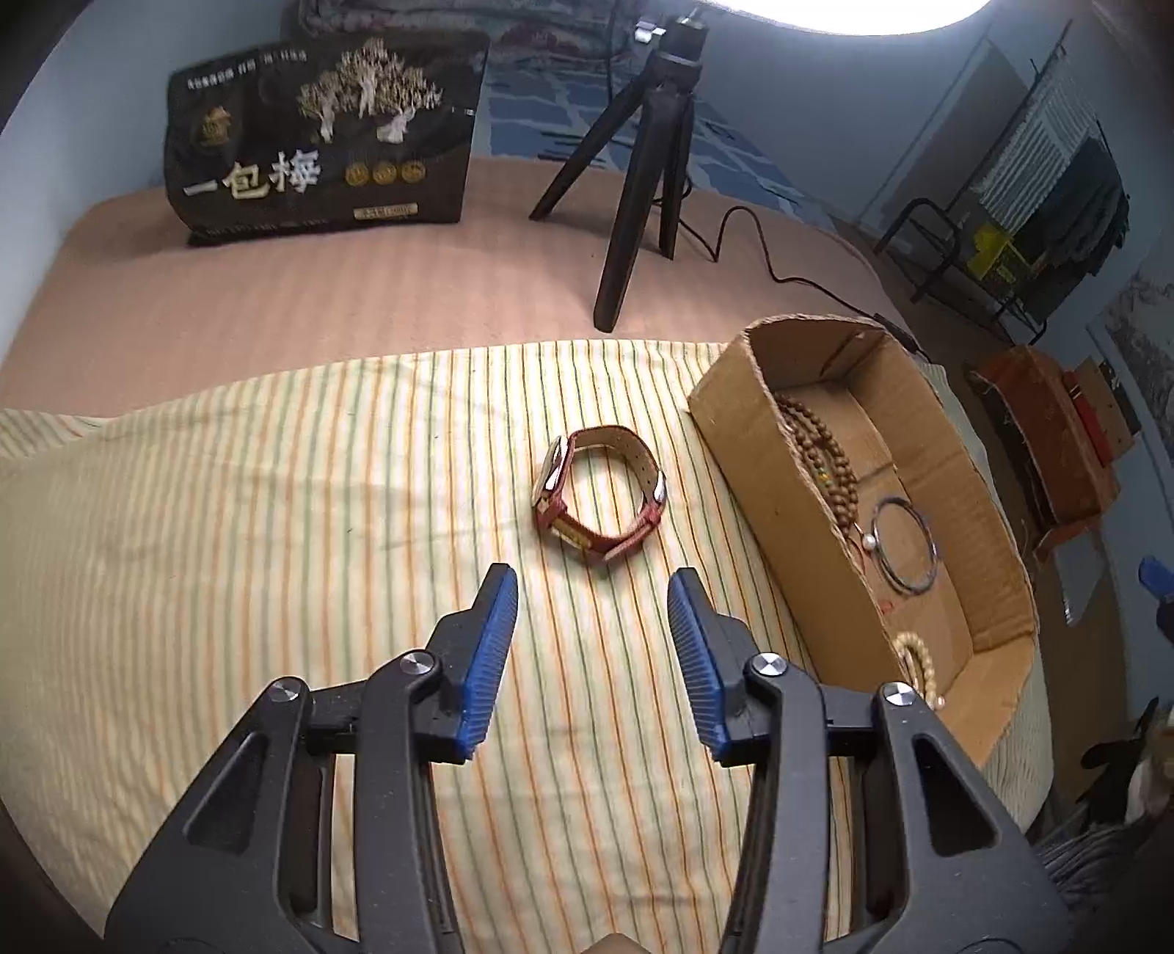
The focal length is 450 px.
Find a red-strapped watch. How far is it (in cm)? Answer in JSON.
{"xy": [548, 501], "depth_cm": 17.7}
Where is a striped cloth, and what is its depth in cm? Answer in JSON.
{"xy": [323, 505], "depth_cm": 16.6}
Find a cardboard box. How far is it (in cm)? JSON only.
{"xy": [845, 369], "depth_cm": 28.6}
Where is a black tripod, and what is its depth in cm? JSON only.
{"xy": [658, 91], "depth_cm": 18.5}
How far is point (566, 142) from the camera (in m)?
0.440
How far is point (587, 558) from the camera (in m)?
0.188
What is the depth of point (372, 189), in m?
0.234
